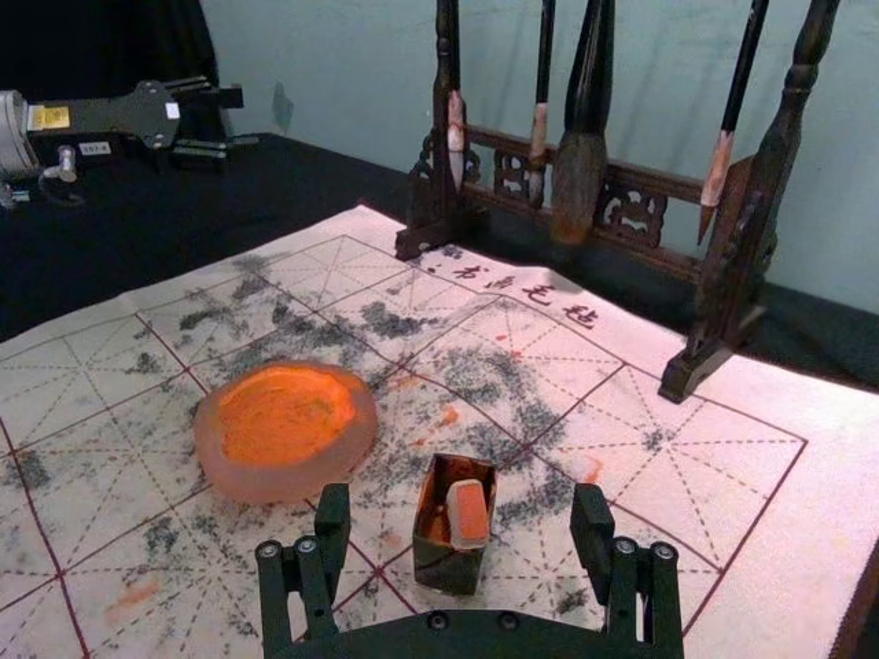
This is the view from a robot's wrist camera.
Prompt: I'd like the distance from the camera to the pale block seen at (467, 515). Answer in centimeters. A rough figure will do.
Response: 18 cm

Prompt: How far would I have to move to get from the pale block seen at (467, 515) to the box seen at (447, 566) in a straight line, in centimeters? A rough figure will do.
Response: 3 cm

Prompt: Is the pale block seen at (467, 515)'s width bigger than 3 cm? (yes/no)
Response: No

